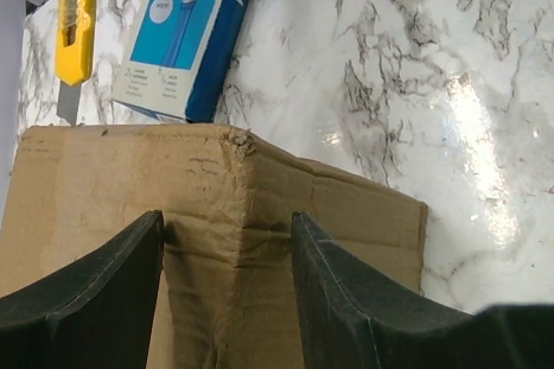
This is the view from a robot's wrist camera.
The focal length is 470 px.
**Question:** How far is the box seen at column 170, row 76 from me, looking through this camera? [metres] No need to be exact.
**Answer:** 0.41

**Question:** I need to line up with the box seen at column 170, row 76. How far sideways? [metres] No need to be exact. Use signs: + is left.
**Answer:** 0.06

